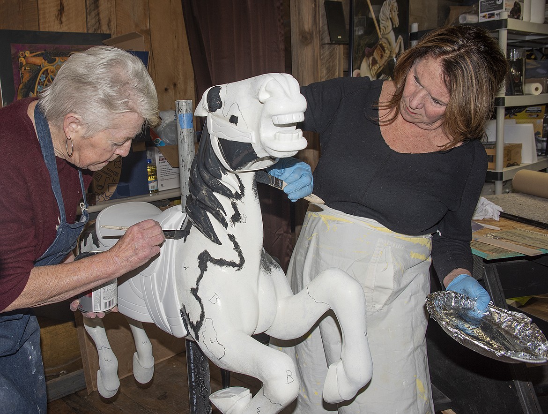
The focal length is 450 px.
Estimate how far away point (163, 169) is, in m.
2.467
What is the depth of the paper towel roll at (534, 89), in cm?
311.7
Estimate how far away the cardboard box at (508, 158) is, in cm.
306.8
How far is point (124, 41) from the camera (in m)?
2.088
